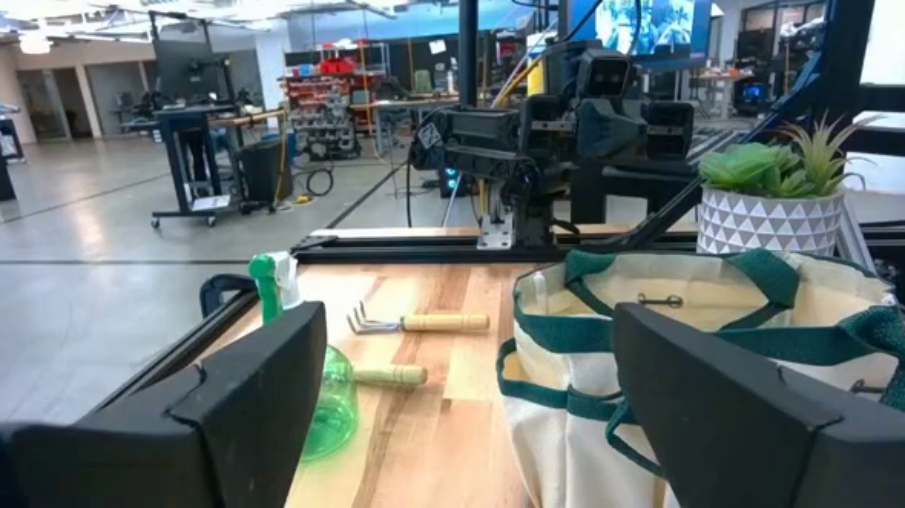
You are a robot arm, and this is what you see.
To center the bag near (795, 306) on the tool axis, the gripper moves 0.222 m to the right and 0.092 m down.
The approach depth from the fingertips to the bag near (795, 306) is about 0.181 m.
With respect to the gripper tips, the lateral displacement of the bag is 0.222 m to the right.
